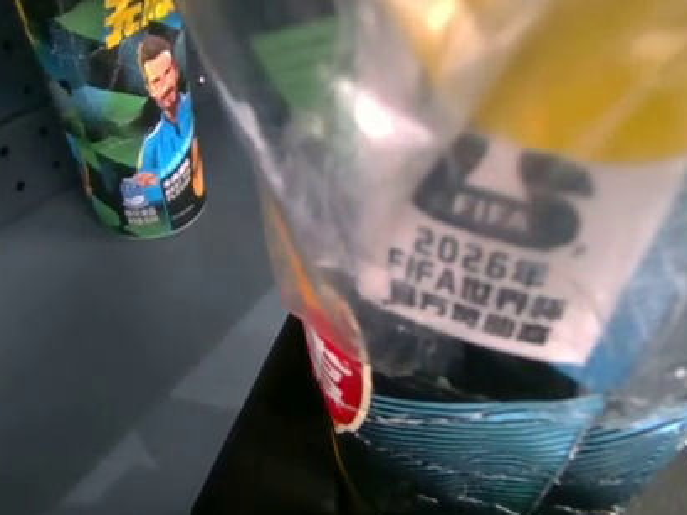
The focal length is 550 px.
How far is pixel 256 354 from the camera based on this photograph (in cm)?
28.0

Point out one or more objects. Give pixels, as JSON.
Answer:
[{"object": "held chip can", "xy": [523, 275]}]

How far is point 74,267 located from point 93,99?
9.6 cm

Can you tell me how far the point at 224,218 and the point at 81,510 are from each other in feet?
0.596

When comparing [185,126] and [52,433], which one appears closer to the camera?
[52,433]

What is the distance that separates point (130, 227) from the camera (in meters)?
0.326

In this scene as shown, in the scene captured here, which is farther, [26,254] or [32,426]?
[26,254]

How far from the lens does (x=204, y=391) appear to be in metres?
0.263

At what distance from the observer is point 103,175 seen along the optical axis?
0.983 feet

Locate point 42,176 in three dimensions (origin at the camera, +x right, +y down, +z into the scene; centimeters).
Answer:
(-17.6, -4.7, 34.0)

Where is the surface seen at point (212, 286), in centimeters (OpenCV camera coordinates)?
(-7.2, 1.6, 31.0)

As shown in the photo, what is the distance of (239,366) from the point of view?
274 millimetres

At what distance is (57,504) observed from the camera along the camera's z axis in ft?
0.731

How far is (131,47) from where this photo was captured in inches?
10.17

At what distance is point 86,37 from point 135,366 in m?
0.147

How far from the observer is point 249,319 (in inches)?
11.68

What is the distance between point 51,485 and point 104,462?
2.1 cm
